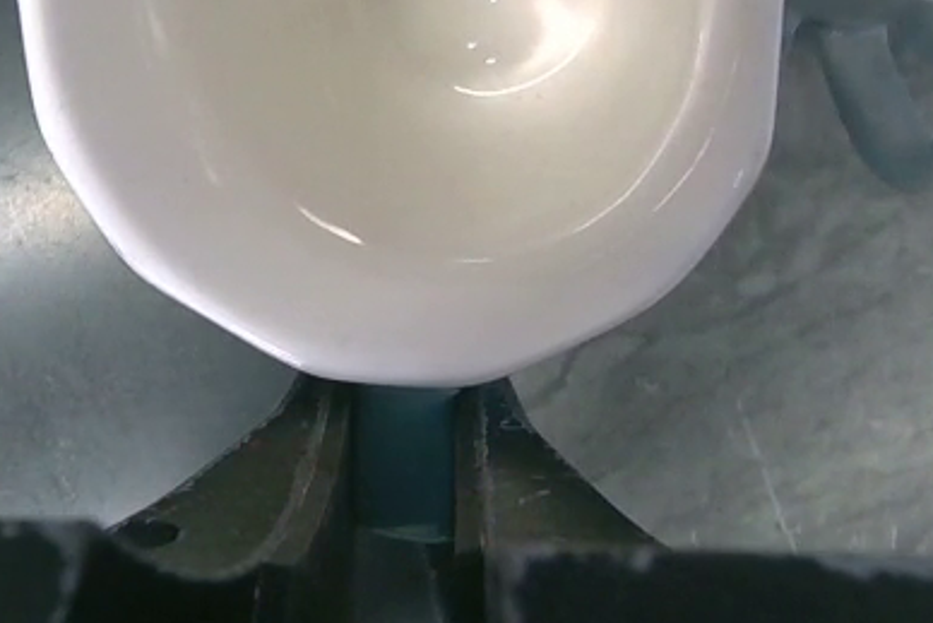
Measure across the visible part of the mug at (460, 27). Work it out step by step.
True size: about 7.8 cm
Edges: (22, 27), (780, 27)
Apparent size = 780 - 22 = 758 px
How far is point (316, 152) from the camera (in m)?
0.12
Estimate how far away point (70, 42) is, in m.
0.10
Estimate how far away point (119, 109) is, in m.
0.10
